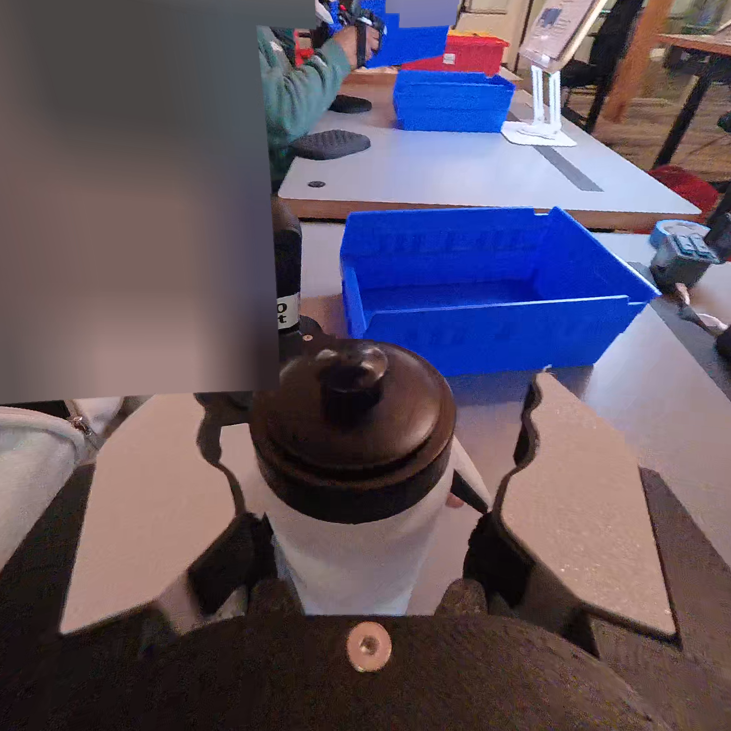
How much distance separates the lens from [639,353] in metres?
0.46

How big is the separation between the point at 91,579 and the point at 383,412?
7.6cm

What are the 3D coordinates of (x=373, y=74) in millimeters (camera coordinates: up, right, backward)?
(1144, 34, -1562)

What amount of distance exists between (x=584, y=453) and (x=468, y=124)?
116.5 cm

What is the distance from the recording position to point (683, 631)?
0.175 feet

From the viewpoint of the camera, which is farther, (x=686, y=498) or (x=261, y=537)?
(x=686, y=498)

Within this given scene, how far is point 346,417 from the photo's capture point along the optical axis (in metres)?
0.11

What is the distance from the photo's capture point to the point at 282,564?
167mm

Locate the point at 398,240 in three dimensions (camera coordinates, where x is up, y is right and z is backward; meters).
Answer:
(0.163, 0.044, -0.509)

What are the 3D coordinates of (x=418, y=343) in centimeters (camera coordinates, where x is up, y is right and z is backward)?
(2.1, 5.2, -37.1)

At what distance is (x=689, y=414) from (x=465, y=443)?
24.4 cm

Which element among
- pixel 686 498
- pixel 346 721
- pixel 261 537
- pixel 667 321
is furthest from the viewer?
pixel 667 321

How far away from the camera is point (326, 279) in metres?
0.56

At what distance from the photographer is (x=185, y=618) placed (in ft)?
0.20

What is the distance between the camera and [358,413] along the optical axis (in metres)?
0.11

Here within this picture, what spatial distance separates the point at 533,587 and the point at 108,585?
0.228 ft

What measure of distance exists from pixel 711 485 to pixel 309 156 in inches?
34.20

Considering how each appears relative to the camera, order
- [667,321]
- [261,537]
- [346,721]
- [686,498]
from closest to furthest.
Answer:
[346,721] → [261,537] → [686,498] → [667,321]

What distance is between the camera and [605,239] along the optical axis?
2.203ft

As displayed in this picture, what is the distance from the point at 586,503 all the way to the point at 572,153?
1.10m

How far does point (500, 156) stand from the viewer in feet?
2.94

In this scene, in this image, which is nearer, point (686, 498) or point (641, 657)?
point (641, 657)
